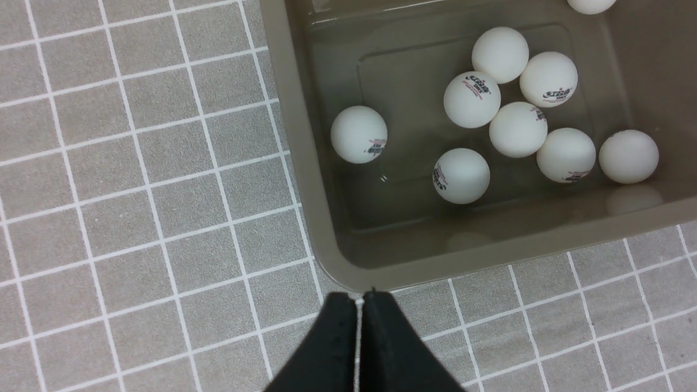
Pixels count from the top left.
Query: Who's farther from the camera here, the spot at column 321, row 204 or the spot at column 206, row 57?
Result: the spot at column 206, row 57
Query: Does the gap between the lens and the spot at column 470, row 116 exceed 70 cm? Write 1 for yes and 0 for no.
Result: 0
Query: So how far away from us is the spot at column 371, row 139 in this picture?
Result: 38.0 cm
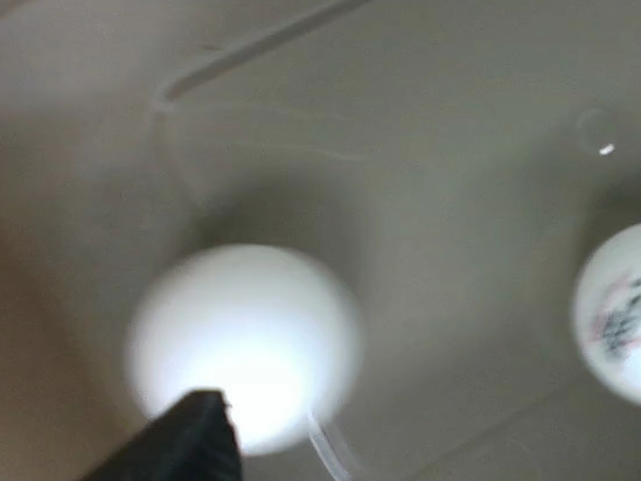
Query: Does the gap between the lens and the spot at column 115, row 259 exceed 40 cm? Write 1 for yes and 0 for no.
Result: 0
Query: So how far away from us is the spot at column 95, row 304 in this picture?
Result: 22.2 cm
